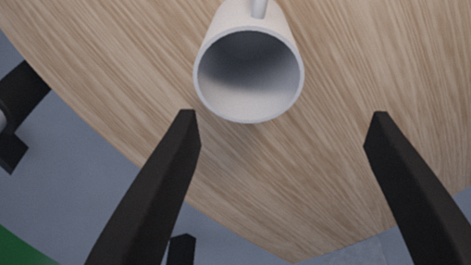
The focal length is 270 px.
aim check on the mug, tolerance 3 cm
no
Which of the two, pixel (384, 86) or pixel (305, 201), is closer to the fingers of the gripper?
pixel (384, 86)
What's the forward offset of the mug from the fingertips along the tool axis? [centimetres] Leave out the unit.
17.7
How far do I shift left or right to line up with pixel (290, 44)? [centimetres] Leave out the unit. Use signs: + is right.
+0.7
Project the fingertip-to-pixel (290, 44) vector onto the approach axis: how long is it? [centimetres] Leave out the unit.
7.3
